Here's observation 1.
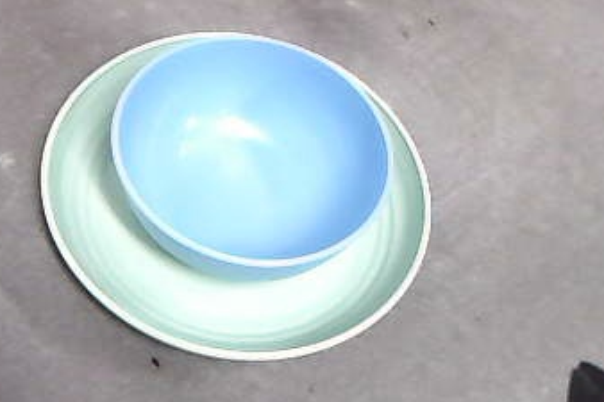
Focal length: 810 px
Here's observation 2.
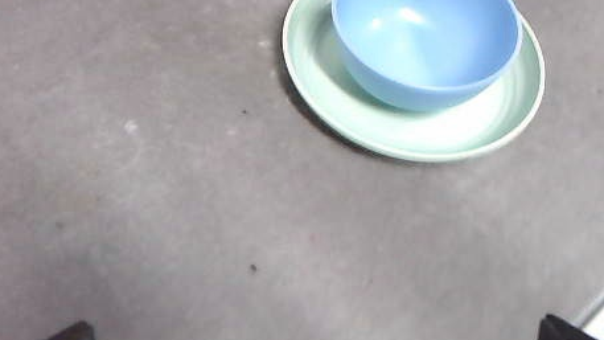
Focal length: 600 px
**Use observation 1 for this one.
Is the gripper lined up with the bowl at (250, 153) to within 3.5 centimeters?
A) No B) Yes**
A) No

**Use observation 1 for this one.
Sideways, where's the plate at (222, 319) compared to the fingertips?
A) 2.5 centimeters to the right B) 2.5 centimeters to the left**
B) 2.5 centimeters to the left

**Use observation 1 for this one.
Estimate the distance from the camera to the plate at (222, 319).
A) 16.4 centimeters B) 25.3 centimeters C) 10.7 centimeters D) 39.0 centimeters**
D) 39.0 centimeters

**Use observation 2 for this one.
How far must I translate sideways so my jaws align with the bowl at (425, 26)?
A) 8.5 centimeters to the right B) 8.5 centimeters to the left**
A) 8.5 centimeters to the right

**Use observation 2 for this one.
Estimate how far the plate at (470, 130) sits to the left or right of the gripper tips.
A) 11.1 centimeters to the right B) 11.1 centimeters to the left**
A) 11.1 centimeters to the right

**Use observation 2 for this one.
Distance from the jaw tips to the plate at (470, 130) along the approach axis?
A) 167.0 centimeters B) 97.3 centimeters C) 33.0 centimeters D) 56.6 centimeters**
C) 33.0 centimeters

